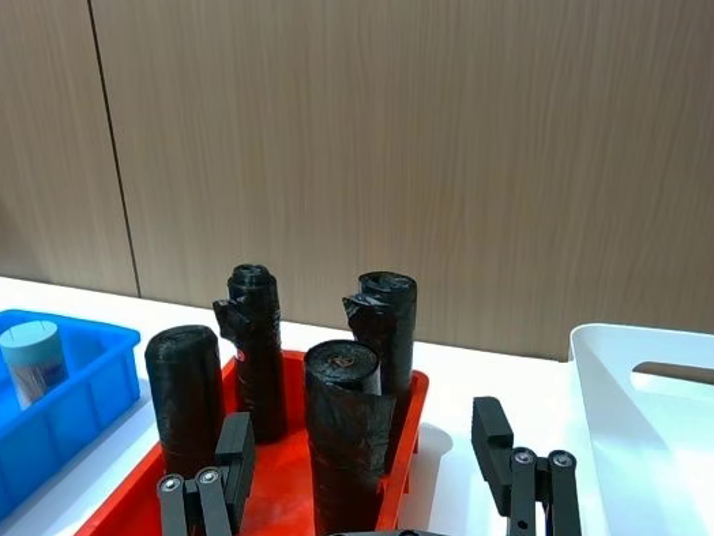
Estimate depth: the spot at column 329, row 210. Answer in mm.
629mm
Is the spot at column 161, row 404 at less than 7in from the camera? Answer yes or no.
No
